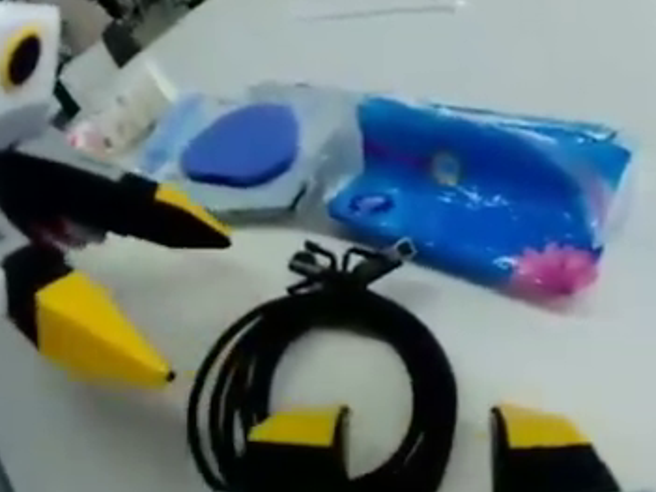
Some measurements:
depth check: the spot at pixel column 337, row 214 vs the spot at pixel column 212, row 483, which is farther spot at pixel column 337, row 214
Looking at this photo, what's the depth of the spot at pixel column 217, row 294, in centimetres? Leave out the unit. 21.3
dist the spot at pixel column 238, row 307 to the spot at pixel column 217, row 294, in centimetres? Leave out the unit. 1.9
Which object lies further away from the lens, the spot at pixel column 615, row 219 or the spot at pixel column 238, row 307? spot at pixel column 238, row 307
What's the z-distance of the spot at pixel column 507, row 232 from the camera, in centimetres? Leave out the unit. 15.4
Tell me how far into the scene the spot at pixel column 359, row 257 sits, measured from the camera. (in centimetres) Leave out the unit. 18.7
In three-dimensional space, how far apart are the spot at pixel column 615, row 219 and the spot at pixel column 337, row 214, in centimetres? Leave out the unit. 13.7
